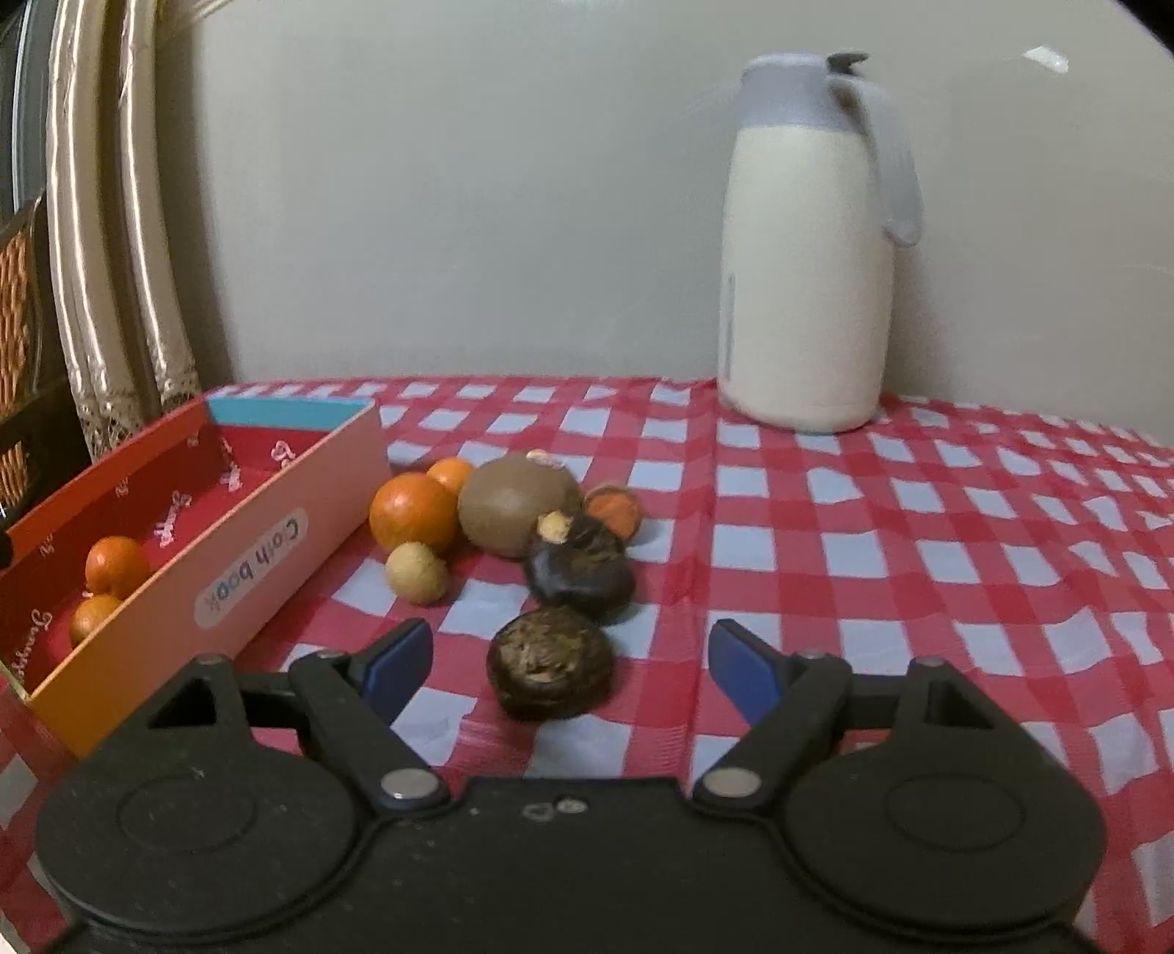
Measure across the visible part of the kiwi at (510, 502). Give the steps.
Real size ≈ 5.3 cm
Opposite edges: (468, 539), (558, 463)
Size in the image = √((558 − 468)² + (539 − 463)²) = 118 px
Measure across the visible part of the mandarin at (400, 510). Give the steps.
Real size ≈ 4.1 cm
Opposite edges: (369, 509), (457, 514)
Size in the image = √((457 − 369)² + (514 − 509)²) = 88 px
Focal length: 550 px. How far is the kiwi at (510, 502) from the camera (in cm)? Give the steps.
Distance from the camera = focal length × real size ÷ size in the image = 550 × 5.3 ÷ 118 = 24.7 cm
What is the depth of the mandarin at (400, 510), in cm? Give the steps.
Distance from the camera = focal length × real size ÷ size in the image = 550 × 4.1 ÷ 88 = 25.6 cm
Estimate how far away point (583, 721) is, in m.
0.173
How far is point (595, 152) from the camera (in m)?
0.407
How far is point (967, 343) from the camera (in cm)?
39.3
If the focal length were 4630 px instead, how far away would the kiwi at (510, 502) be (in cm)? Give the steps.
Distance from the camera = focal length × real size ÷ size in the image = 4630 × 5.3 ÷ 118 = 208.0 cm
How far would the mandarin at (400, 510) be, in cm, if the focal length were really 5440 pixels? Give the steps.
Distance from the camera = focal length × real size ÷ size in the image = 5440 × 4.1 ÷ 88 = 253.5 cm
